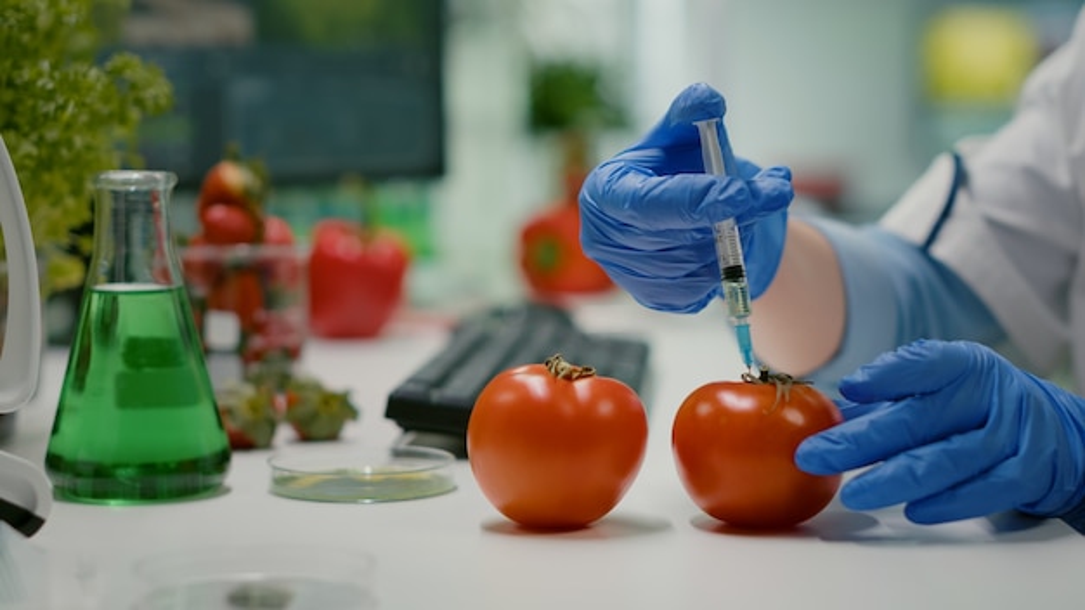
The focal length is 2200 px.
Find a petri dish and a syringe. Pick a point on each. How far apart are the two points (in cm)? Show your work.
Petri dish: at (363, 475), depth: about 106.0 cm
Syringe: at (728, 240), depth: about 100.2 cm
Difference in the image plane: about 20.4 cm
Depth difference = 106.0 - 100.2 = 5.8 cm
Distance = sqrt(difference in the image plane^2 + depth difference^2) = sqrt(20.4^2 + 5.8^2) = 21.2 cm
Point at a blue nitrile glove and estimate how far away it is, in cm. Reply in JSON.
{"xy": [680, 214], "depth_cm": 98.0}
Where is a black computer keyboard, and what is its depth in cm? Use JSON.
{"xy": [500, 352], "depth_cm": 133.0}
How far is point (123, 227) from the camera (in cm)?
102.2
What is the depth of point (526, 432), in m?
0.957
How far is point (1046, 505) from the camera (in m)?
0.986
